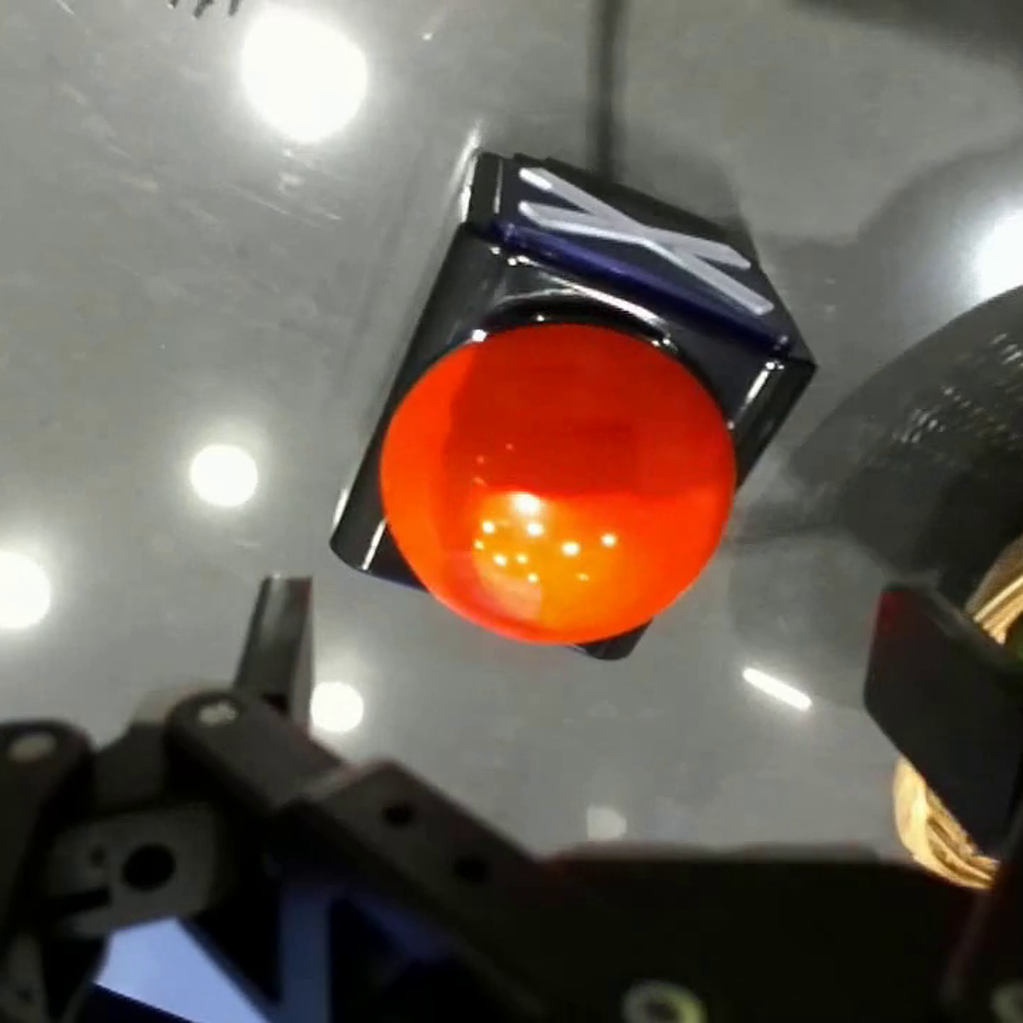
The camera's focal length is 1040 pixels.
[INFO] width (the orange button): 9 centimetres
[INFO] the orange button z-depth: 24 centimetres
